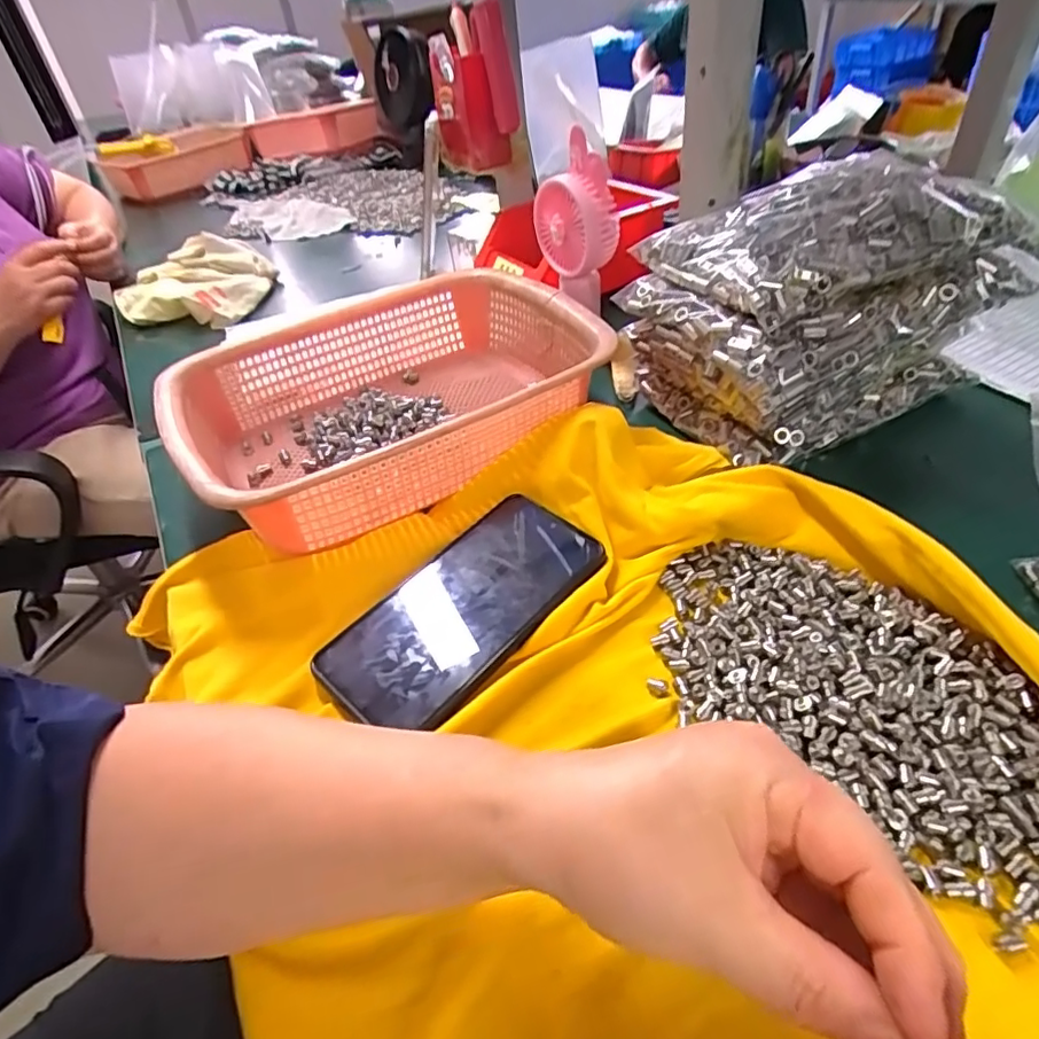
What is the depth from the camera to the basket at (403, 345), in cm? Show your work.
Edge pixels: (183, 476), (615, 333)
True size parallel to the image plane ≈ 33.6 cm
Size in the image = √((615 − 183)² + (476 − 333)²) = 455 px
Focal length ≈ 640 px
Depth = focal length × true size ÷ size in the image = 640 × 33.6 ÷ 455 = 47.3 cm
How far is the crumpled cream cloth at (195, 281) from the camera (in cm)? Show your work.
Edge pixels: (131, 324), (250, 245)
True size parallel to the image plane ≈ 17.3 cm
Size in the image = √((250 − 131)² + (324 − 245)²) = 143 px
Depth = focal length × true size ÷ size in the image = 640 × 17.3 ÷ 143 = 77.4 cm
